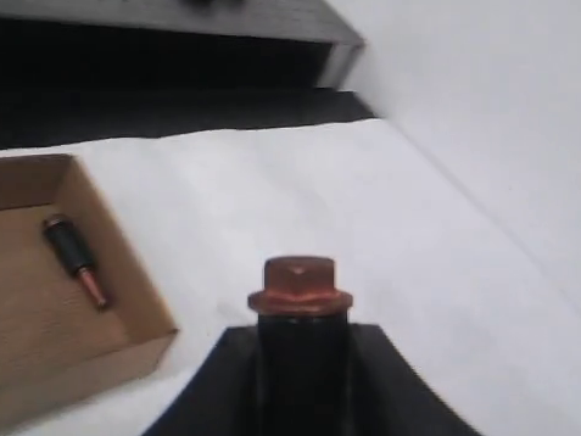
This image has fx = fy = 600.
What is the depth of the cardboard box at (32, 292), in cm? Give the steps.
Physical span ≈ 16.1 cm
Endpoints: (23, 157), (41, 413)
Span in pixels = √((41 − 23)² + (413 − 157)²) = 257 px
Distance = focal length × physical span ÷ span in pixels = 600 × 16.1 ÷ 257 = 37.6 cm
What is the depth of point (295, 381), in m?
0.107
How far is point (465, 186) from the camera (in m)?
0.738
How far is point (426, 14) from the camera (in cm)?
73.4
